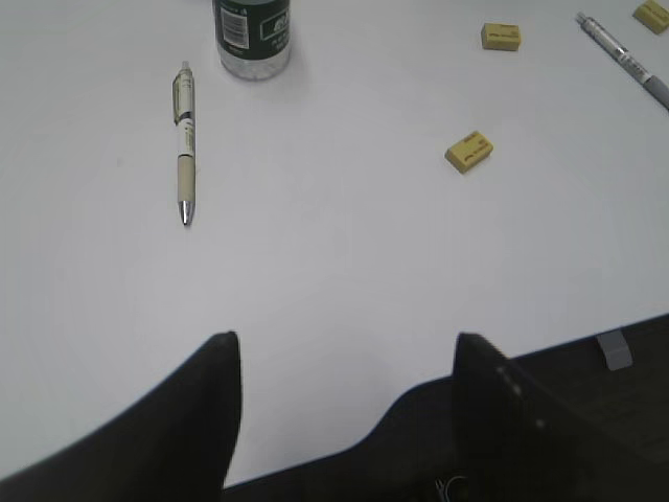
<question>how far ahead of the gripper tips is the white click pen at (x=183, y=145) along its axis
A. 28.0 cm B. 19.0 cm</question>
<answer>A</answer>
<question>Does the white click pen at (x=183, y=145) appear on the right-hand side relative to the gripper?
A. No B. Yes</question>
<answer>A</answer>
